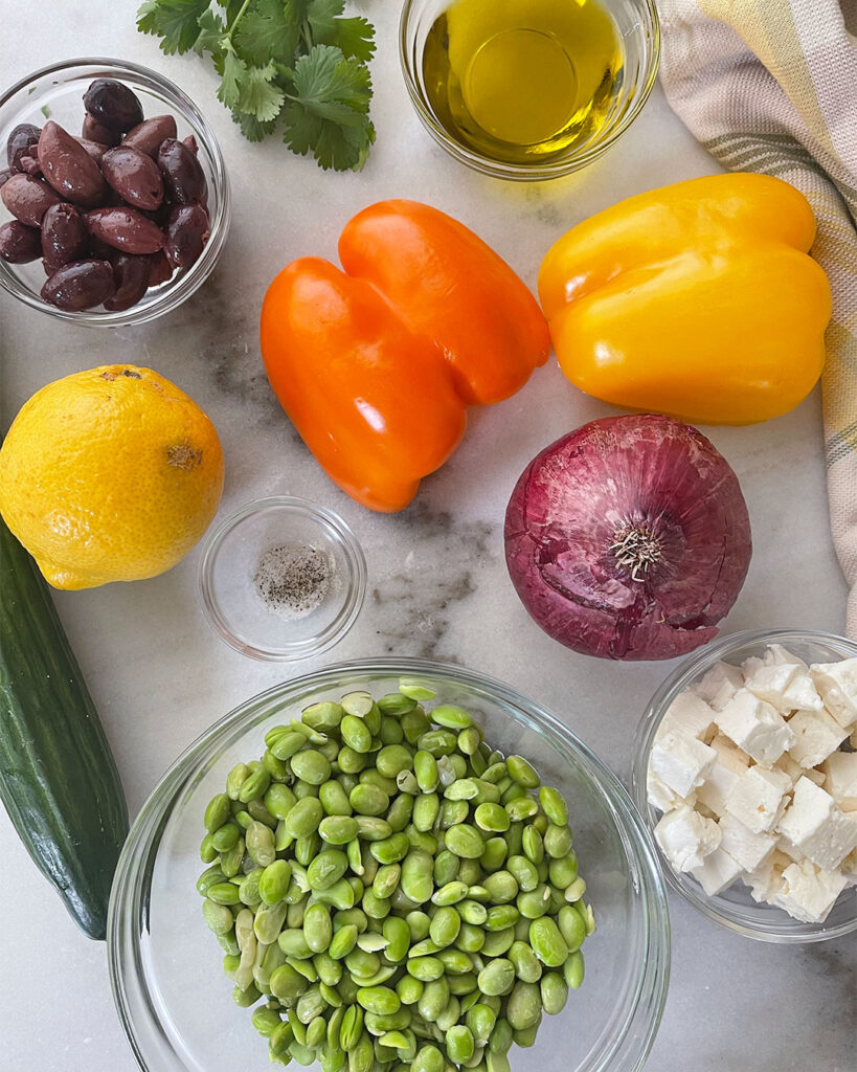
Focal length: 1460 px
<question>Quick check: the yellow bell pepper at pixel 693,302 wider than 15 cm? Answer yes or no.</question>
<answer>No</answer>
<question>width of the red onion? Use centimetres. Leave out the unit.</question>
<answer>7.7</answer>
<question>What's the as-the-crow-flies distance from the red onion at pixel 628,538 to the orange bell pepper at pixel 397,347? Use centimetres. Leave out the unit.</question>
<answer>10.3</answer>
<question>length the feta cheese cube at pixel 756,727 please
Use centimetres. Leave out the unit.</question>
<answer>2.3</answer>
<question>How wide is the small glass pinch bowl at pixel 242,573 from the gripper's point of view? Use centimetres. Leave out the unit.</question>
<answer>5.8</answer>
